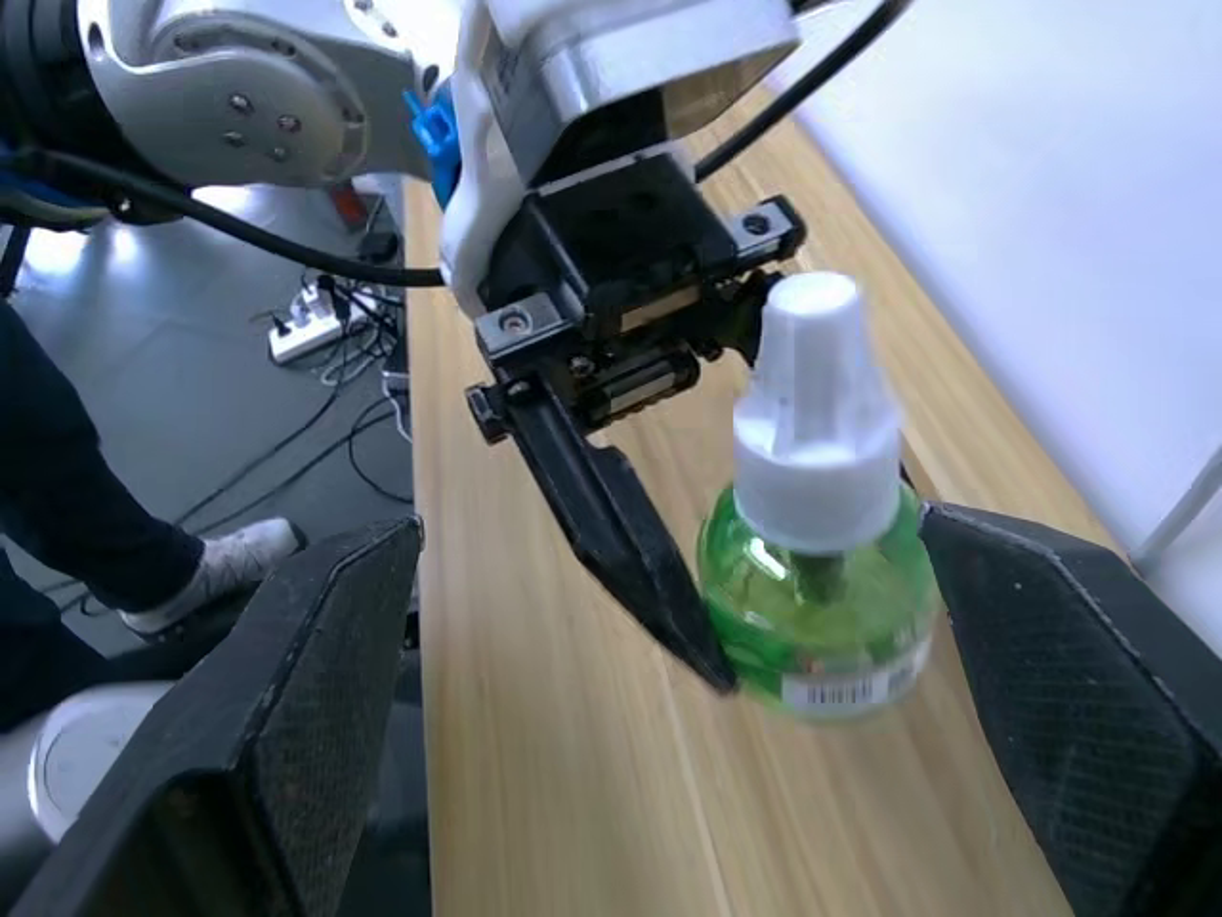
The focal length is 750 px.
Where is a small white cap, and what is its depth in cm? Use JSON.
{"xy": [816, 415], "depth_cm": 11.3}
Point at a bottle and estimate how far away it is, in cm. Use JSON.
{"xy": [816, 572], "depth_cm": 13.3}
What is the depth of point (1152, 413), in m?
0.295
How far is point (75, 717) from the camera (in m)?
0.335
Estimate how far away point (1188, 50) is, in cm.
24.5
